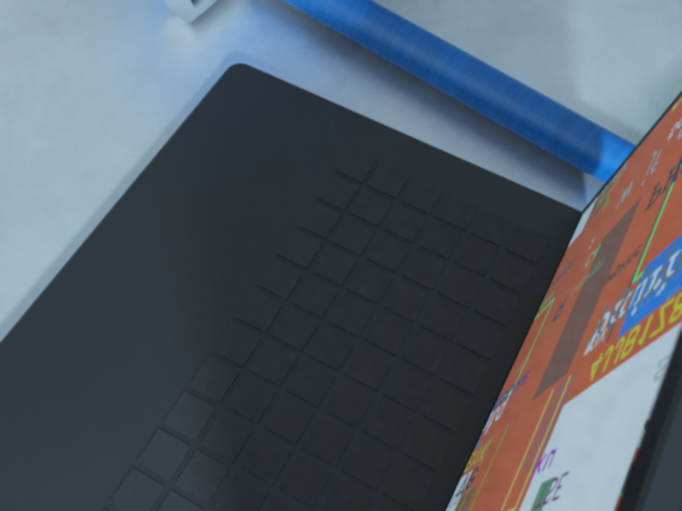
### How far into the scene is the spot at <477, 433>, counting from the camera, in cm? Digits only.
33.9

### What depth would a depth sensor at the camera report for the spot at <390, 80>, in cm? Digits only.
45.2

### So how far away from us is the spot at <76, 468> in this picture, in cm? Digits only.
32.6

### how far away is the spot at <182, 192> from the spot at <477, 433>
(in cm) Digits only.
18.4

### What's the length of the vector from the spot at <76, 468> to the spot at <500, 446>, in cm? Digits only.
17.4

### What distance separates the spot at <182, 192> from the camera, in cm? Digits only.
39.5

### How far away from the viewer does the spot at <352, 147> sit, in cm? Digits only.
41.2

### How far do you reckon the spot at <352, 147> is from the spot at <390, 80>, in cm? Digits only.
6.3

